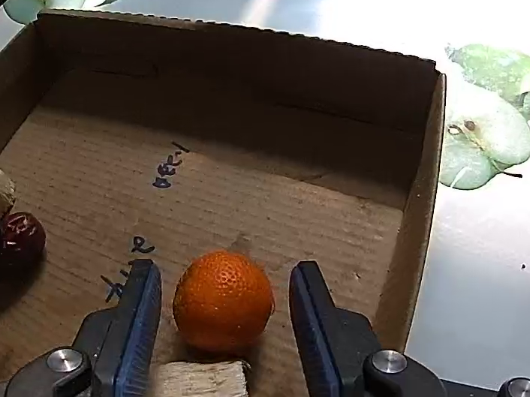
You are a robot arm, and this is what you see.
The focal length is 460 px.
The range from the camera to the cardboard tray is 182 mm.
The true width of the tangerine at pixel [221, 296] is 26 mm.
